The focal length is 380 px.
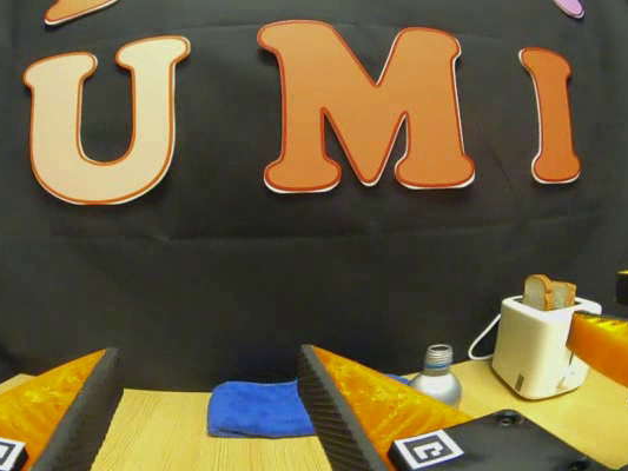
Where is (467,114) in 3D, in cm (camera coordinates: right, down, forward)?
(27.8, -21.8, 58.6)

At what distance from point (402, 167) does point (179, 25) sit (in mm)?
459

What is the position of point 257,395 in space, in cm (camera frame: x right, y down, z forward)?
(-7.3, 29.3, 55.6)

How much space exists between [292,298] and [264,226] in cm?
13.8

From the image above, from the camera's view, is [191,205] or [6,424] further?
[191,205]

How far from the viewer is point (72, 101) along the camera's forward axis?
19.48 inches

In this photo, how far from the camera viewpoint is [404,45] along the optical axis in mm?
563

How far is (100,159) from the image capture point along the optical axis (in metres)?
0.521

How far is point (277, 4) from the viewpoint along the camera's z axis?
54.2 centimetres

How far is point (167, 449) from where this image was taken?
0.407m

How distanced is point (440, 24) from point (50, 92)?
734mm

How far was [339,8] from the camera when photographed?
1.834 ft

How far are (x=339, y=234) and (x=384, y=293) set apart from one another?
0.135m

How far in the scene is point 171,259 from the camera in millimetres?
557

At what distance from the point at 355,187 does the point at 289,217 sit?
0.376 feet

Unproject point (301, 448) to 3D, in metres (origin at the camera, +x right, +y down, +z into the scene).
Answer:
(0.007, 0.326, 0.439)

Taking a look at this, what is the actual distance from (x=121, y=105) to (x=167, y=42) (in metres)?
0.146

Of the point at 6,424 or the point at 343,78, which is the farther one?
the point at 343,78

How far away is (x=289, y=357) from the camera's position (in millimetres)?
609

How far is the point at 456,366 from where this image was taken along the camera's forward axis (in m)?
0.671

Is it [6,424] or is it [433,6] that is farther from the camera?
[433,6]
